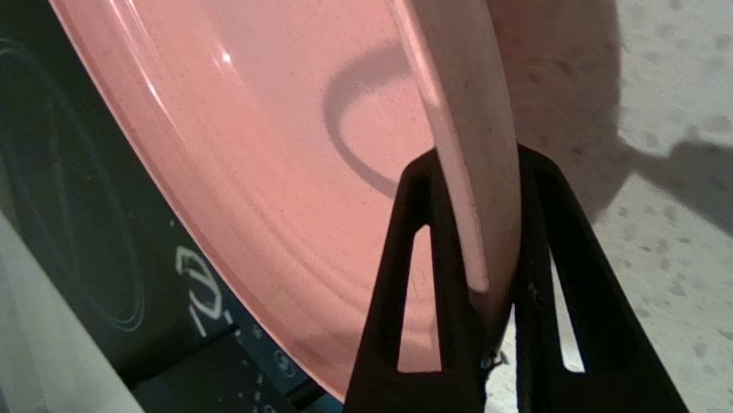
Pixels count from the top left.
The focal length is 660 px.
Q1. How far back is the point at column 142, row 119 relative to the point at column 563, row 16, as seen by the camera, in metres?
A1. 0.092 m

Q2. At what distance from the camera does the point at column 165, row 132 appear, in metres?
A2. 0.234 m

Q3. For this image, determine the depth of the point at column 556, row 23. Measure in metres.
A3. 0.144 m

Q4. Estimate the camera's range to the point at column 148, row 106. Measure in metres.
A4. 0.233 m

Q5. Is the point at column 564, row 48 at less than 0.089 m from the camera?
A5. no

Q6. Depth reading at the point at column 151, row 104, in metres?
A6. 0.233 m

